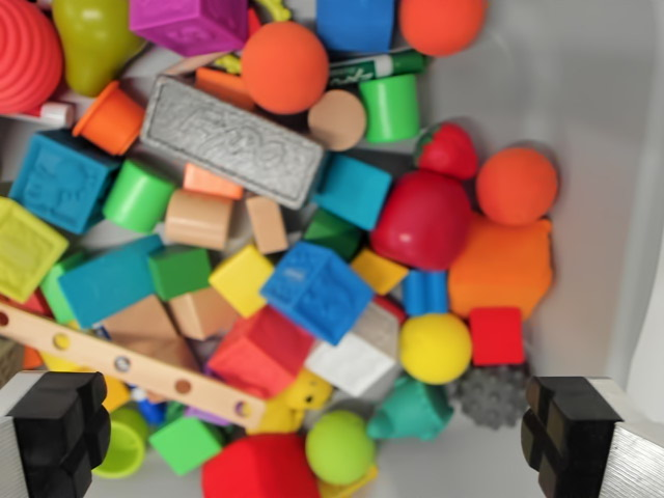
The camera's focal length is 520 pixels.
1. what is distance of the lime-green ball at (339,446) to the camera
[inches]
17.6
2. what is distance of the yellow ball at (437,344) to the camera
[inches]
16.7
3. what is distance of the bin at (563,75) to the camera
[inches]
16.0
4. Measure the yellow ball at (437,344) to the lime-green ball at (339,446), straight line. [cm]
12.2
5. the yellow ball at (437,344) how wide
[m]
0.057
